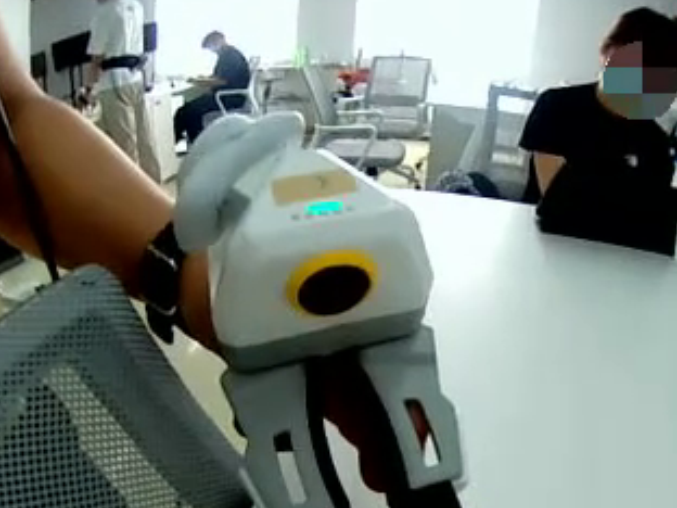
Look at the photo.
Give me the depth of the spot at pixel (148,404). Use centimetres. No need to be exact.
22cm

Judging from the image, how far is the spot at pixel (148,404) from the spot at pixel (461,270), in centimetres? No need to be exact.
37cm

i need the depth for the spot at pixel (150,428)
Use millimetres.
216mm

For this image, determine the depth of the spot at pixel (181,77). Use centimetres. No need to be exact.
424cm

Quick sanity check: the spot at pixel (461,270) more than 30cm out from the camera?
yes

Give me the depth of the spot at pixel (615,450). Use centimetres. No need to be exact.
26cm

